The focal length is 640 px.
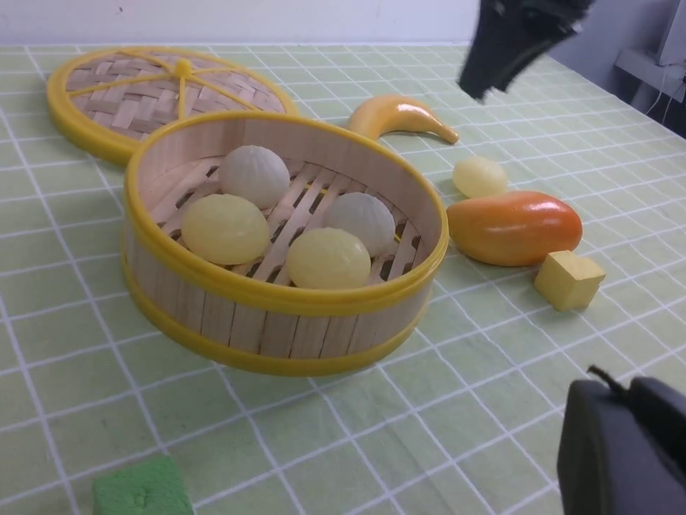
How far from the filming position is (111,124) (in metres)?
0.541

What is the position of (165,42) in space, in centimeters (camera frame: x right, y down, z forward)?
(-20.0, -24.2, 74.3)

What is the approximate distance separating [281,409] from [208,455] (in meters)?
0.052

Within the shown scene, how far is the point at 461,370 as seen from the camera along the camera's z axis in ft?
1.427

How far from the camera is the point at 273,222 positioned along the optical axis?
0.475m

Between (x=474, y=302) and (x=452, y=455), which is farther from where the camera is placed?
(x=474, y=302)

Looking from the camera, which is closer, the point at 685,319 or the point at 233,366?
the point at 233,366

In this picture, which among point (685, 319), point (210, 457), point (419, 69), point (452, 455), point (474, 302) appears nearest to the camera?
point (210, 457)

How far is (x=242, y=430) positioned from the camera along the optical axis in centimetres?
36.2

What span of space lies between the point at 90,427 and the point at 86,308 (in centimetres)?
8.9

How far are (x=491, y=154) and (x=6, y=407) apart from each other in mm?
541

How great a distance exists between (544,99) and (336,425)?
2.184 feet

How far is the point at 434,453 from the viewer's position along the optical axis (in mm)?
377

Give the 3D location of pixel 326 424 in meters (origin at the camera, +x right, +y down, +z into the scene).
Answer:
(-0.010, 0.098, 0.377)

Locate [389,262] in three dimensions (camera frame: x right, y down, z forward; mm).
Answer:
(34, 4, 473)

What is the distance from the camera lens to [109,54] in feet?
2.023

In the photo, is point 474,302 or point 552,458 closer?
point 552,458

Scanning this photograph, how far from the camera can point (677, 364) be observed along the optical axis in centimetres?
49.7

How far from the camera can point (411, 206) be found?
0.511m

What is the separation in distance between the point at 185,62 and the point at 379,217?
0.873 ft

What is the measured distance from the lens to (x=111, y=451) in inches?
13.18

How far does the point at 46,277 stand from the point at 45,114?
0.210 metres

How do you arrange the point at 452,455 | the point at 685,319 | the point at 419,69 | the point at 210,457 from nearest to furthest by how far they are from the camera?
1. the point at 210,457
2. the point at 452,455
3. the point at 685,319
4. the point at 419,69
